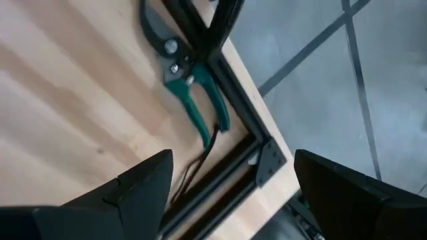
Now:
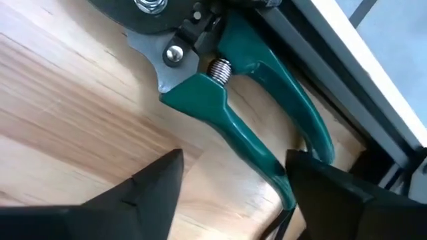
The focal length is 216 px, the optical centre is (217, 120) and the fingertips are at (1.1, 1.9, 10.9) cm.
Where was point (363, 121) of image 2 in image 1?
[244, 117]
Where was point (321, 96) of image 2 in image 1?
[229, 100]
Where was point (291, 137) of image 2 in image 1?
[214, 117]
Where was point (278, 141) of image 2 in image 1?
[208, 117]
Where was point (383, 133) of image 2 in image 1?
[254, 126]
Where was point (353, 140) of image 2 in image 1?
[243, 127]
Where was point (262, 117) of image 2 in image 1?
[203, 104]
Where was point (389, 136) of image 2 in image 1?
[257, 128]
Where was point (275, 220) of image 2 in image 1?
[201, 155]
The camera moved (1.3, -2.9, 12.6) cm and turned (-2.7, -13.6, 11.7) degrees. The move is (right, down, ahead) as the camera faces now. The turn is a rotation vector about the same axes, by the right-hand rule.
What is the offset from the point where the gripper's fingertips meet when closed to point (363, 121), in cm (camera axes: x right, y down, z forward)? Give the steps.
Same point in image 1: (244, 117)
Lens distortion: small
Without the rotation = (244, 117) rotated by (2.7, 13.6, -11.7) degrees = (296, 95)
Disparity in x = 296 - 363 = -67 px
Pixels from centre = 296 - 217 = 79 px
Depth = (focal length * move right - pixels from centre * move ahead) / disparity = (216 * 1.3 - 79 * 12.6) / (-67) = (280.8 - 995.4) / (-67) = -714.6 / (-67) = 10.7 cm
Right of the camera = (x - centre x) * depth / focal length = (363 - 217) * 10.7 / 216 = 7.2 cm
Down from the camera = (y - centre y) * depth / focal length = (121 - 120) * 10.7 / 216 = 0.0 cm
From the fingertips = (right, down, depth) - fingertips = (7.2, 0.0, 10.7) - (1.1, 1.9, 10.9) = (6.1, -1.9, -0.2) cm
Between the fingers? no
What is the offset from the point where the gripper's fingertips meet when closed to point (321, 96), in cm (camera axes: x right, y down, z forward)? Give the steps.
Same point in image 1: (229, 100)
Lens distortion: small
Without the rotation = (229, 100) rotated by (2.7, 13.6, -11.7) degrees = (276, 81)
Disparity in x = 276 - 321 = -45 px
Pixels from centre = 276 - 217 = 59 px
Depth = (focal length * move right - pixels from centre * move ahead) / disparity = (216 * 1.3 - 59 * 12.6) / (-45) = (280.8 - 743.4) / (-45) = -462.6 / (-45) = 10.3 cm
Right of the camera = (x - centre x) * depth / focal length = (321 - 217) * 10.3 / 216 = 5.0 cm
Down from the camera = (y - centre y) * depth / focal length = (96 - 120) * 10.3 / 216 = -1.1 cm
From the fingertips = (right, down, depth) - fingertips = (5.0, -1.1, 10.3) - (1.1, 1.9, 10.9) = (3.9, -3.0, -0.6) cm
Between the fingers? no
